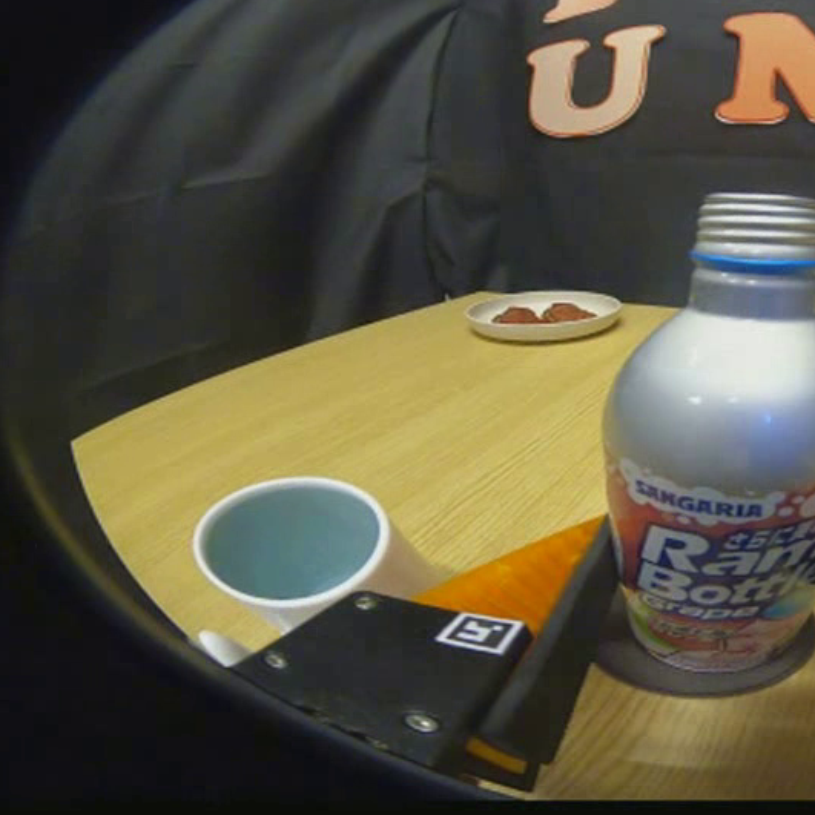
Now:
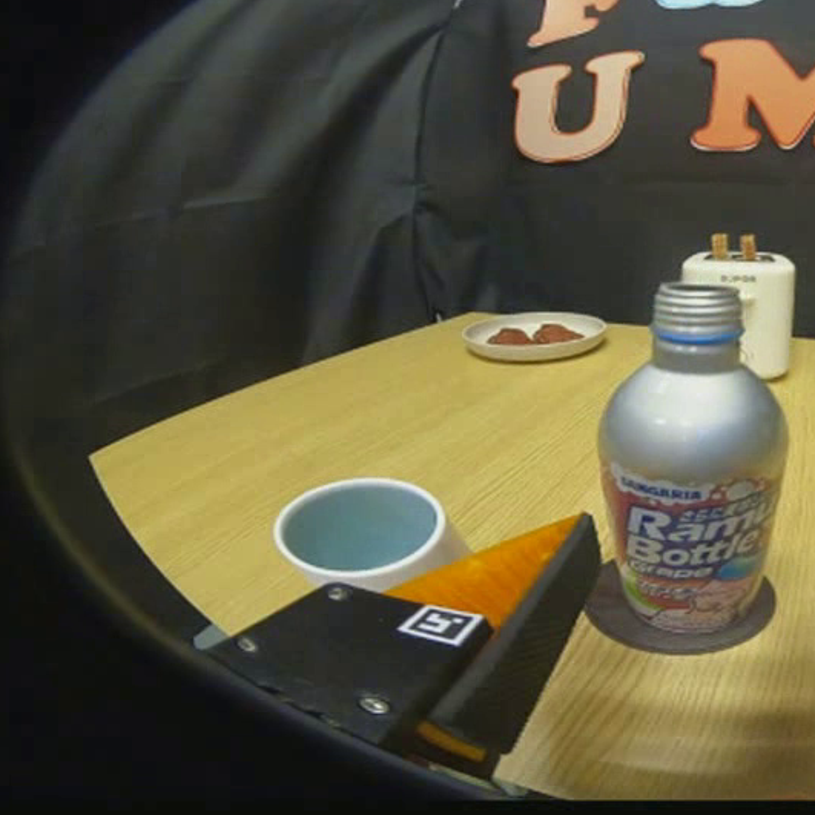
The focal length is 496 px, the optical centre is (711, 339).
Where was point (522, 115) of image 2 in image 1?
[537, 90]
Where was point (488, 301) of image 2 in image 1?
[499, 280]
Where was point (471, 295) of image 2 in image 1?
[482, 274]
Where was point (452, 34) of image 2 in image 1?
[465, 14]
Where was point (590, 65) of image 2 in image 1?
[608, 39]
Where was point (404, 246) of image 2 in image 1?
[412, 224]
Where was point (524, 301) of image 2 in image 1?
[536, 280]
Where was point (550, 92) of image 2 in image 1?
[566, 67]
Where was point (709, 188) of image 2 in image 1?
[733, 162]
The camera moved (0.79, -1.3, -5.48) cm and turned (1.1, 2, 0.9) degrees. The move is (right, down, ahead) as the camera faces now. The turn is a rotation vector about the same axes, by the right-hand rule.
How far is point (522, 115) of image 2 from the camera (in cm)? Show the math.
In image 1: (537, 90)
Lens distortion: too large to triangulate
Depth by eye ~ 90.2 cm
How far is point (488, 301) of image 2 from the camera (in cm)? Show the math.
In image 1: (499, 280)
Lens distortion: too large to triangulate
Depth by eye ~ 102.4 cm
